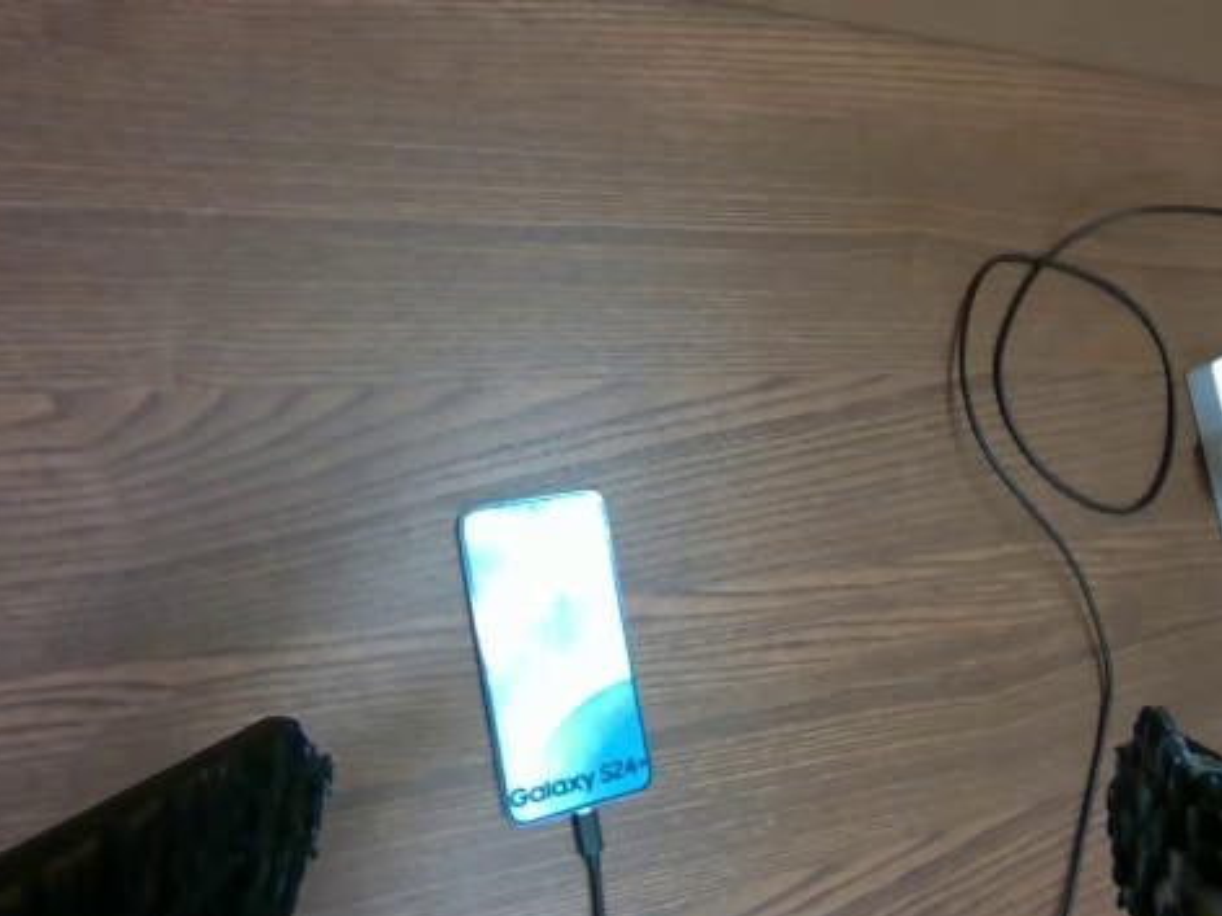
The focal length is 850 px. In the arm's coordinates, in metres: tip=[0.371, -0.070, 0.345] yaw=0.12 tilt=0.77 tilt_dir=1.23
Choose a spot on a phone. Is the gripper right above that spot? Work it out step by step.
Phone: pixel (546, 598)
Going straight down, the gripper lands at: (437, 680)
Offset right in the image: about 0.049 m
Offset up in the image: about 0.041 m
Image right, in the arm's axes = (cos(yaw), sin(yaw)) = (cos(0.12), sin(0.12)) = (0.993, 0.120)
Image up, in the arm's axes = (-sin(yaw), cos(yaw)) = (-0.120, 0.993)
Move = offset right * image right + offset up * image up = 0.049 * (0.993, 0.120) + 0.041 * (-0.120, 0.993) = (0.044, 0.047) m
New position = tip + move = (0.371, -0.070) + (0.044, 0.047) = (0.415, -0.023) m
Distance to move = sqrt(0.044^2 + 0.047^2) = 0.064 m
Lined up (within 0.02 m)? 0.064 >= 0.02, so no
